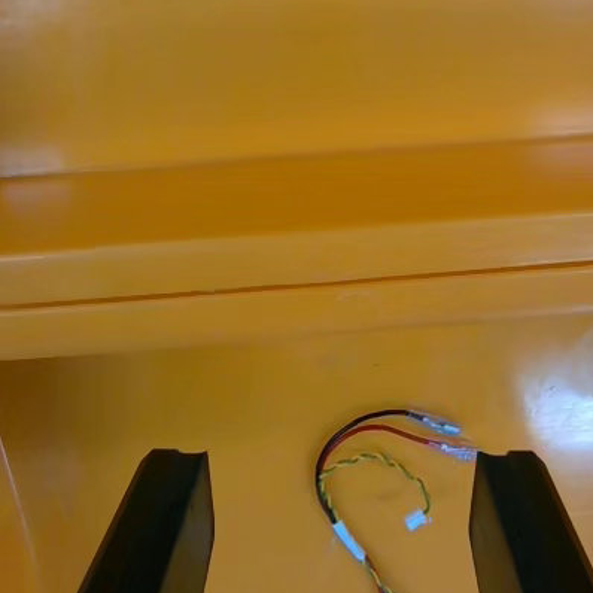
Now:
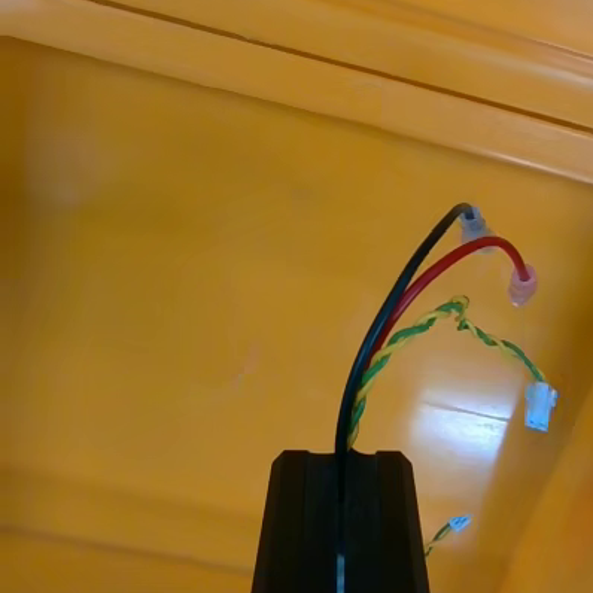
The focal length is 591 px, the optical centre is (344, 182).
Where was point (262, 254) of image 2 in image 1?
[309, 426]
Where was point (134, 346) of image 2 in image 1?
[214, 546]
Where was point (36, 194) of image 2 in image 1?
[73, 437]
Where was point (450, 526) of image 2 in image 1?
out of view
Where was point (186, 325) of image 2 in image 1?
[258, 513]
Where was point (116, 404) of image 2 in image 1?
out of view
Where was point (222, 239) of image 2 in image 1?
[264, 425]
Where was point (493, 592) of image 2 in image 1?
out of view
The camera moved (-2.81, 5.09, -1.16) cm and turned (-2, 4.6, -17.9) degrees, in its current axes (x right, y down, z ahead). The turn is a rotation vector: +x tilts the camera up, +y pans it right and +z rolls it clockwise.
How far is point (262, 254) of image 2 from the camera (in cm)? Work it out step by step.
Match in image 1: (309, 426)
Lens distortion: small
With the camera's turn undone = (309, 426) rotated by (2, -4.6, 17.9) degrees = (192, 376)
Disparity in y = 376 − 254 = 122 px
Pixels from centre = 376 − 182 = 194 px
Depth = (focal length × move down − pixels from centre × move ahead) / disparity = (591 × 5.09 − 194 × (-1.16)) / 122 = (3008.19 − (-225.04)) / 122 = 3233.23 / 122 = 26.5 cm
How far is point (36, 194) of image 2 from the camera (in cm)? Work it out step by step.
Match in image 1: (73, 437)
Lens distortion: small
With the camera's turn undone = (73, 437) rotated by (2, -4.6, 17.9) degrees = (-48, 319)
Disparity in y = 319 − 194 = 125 px
Pixels from centre = 319 − 182 = 137 px
Depth = (focal length × move down − pixels from centre × move ahead) / disparity = (591 × 5.09 − 137 × (-1.16)) / 125 = (3008.19 − (-158.92)) / 125 = 3167.11 / 125 = 25.3 cm
